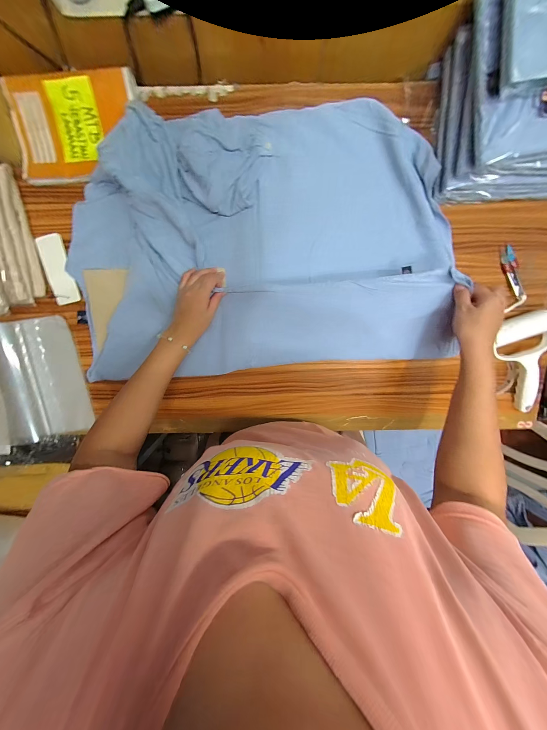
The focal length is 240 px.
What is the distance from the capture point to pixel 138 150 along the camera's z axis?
36.8 cm

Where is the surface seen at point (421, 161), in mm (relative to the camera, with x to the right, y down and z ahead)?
(242, -331, 386)

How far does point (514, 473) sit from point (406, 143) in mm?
1038

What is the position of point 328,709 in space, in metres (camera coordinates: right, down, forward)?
(0.028, 0.172, 0.118)

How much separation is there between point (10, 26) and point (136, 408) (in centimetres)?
53.8

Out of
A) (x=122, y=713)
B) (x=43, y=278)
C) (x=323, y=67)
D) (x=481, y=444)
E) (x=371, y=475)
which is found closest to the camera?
(x=122, y=713)

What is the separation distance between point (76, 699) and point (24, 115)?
70.2 cm

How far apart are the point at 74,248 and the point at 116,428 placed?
345 mm

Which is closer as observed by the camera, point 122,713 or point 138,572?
point 122,713

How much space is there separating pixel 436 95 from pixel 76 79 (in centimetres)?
57.7

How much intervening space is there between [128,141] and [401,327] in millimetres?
540

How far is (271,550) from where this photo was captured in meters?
0.173

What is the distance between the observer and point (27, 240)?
420 mm

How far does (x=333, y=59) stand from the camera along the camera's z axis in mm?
386

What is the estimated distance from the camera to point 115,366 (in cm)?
46.0

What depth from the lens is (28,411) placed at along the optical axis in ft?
1.552

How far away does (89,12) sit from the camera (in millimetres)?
325

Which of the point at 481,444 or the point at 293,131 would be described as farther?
the point at 293,131

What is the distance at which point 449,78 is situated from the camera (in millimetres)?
357

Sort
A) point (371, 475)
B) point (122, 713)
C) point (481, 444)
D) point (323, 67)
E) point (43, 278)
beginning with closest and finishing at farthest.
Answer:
point (122, 713)
point (371, 475)
point (481, 444)
point (323, 67)
point (43, 278)

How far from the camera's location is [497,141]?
308mm

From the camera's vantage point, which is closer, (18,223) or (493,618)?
(493,618)

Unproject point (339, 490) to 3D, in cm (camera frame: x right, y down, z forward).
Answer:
(6.0, 11.3, 21.5)
